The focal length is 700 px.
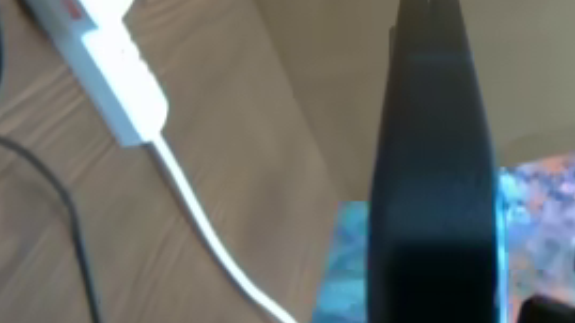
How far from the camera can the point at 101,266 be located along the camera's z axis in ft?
1.88

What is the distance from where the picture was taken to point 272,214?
0.87 m

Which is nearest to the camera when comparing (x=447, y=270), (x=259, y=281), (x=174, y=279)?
(x=447, y=270)

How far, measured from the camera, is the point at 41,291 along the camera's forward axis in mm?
513

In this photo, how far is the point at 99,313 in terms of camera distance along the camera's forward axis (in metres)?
0.56

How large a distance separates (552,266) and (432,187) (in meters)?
1.16

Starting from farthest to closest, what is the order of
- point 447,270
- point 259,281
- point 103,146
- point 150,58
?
1. point 259,281
2. point 150,58
3. point 103,146
4. point 447,270

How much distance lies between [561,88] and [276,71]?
15.97 inches

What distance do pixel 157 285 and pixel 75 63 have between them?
0.636 feet

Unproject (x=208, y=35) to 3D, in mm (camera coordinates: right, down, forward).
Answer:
(-86, -145, 831)

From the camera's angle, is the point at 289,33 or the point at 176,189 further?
the point at 289,33

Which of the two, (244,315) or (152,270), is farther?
(244,315)

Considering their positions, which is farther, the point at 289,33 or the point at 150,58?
the point at 289,33

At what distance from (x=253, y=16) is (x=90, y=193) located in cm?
45.7

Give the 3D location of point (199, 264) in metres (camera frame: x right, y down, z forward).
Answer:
(-0.079, 0.097, 0.697)

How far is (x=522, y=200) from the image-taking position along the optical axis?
42.56 inches

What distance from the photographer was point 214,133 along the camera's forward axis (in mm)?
790

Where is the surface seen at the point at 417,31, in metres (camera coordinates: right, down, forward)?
(0.017, -0.017, 0.090)

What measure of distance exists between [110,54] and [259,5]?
42.1 cm

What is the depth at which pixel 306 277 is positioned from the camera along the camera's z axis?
92.3cm

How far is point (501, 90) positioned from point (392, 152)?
954 mm

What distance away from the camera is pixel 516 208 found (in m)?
1.09

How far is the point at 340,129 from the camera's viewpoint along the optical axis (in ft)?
3.49
